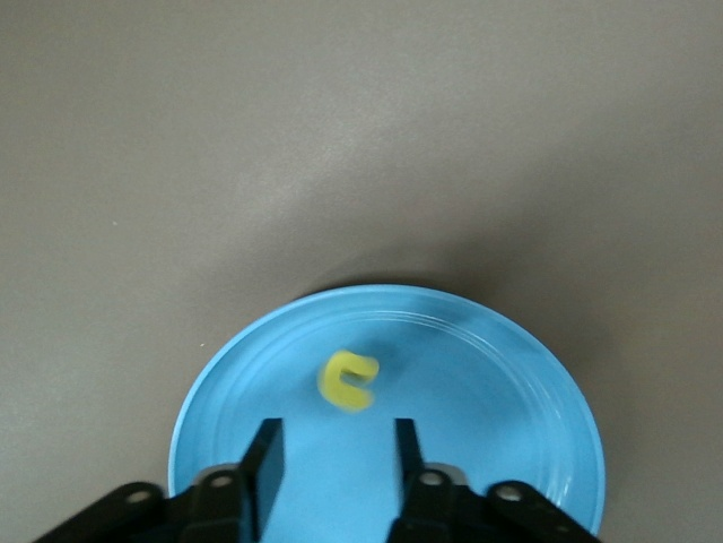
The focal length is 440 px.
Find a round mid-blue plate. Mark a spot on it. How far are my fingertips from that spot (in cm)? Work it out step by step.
Where the fingertips would meet: pixel (337, 442), depth: about 16.4 cm
Round mid-blue plate: pixel (498, 410), depth: about 20.6 cm
Forward = object depth - fingertip depth = 20.6 - 16.4 = 4.2 cm
Right of the fingertips: about 7.3 cm
Down from the fingertips: about 0.1 cm
Total distance = sqrt(forward^2 + right^2 + down^2) = sqrt(4.2^2 + 7.3^2 + 0.1^2) = 8.4 cm
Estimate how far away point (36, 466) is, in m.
0.23
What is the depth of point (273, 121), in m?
0.19
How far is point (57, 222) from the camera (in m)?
0.21
